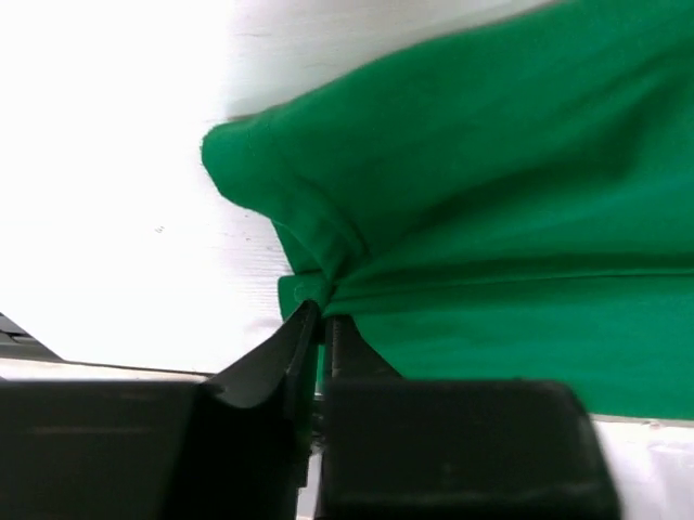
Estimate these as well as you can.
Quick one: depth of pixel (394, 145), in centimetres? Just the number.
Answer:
11.9
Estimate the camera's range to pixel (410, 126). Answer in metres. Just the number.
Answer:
0.113
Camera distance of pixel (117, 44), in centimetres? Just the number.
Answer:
11.7
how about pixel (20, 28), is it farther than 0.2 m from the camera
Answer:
No
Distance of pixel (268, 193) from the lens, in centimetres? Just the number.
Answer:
13.0
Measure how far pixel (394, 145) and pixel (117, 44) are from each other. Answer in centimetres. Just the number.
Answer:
8.2
